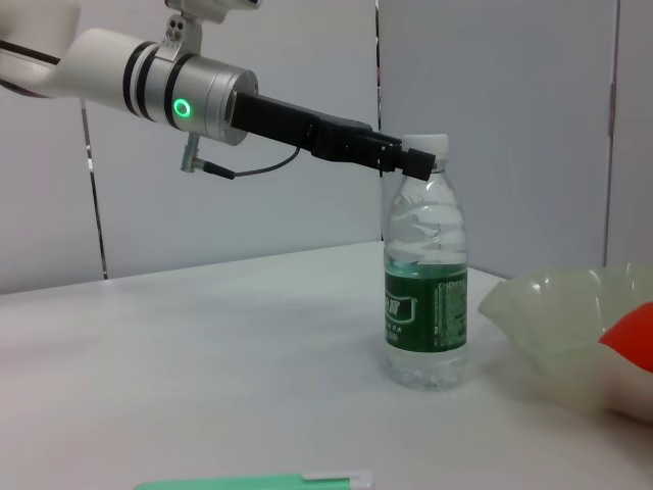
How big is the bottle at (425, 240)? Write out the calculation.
Real size ≈ 17.8 cm
Opposite edges: (425, 135), (425, 388)
Size in pixels = 388 - 135 = 253 px
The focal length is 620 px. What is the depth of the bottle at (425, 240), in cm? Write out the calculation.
Distance from the camera = focal length × real size / size in pixels = 620 × 17.8 / 253 = 43.6 cm
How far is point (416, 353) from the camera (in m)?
0.433
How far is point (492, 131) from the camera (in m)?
0.702
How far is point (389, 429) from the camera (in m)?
0.392
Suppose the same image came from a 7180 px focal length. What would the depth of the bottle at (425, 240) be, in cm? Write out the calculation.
Distance from the camera = focal length × real size / size in pixels = 7180 × 17.8 / 253 = 505.2 cm
